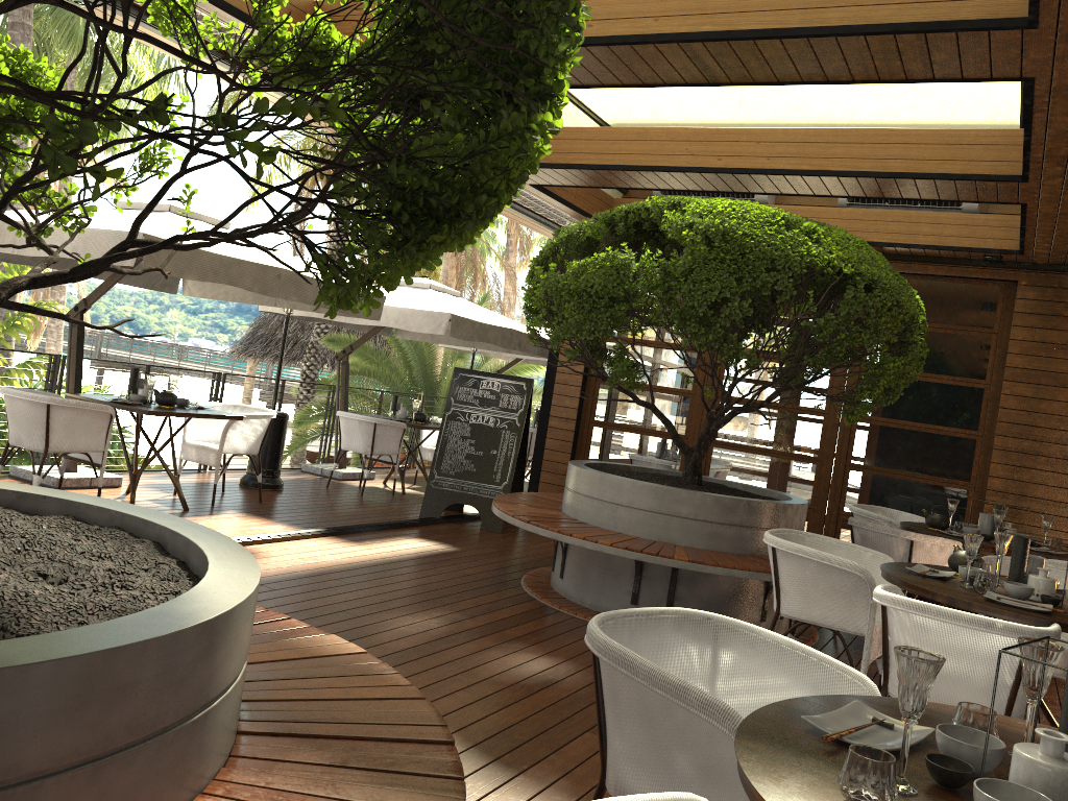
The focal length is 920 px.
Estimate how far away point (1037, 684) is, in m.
1.761
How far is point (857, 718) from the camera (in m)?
1.774
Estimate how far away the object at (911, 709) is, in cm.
155.2
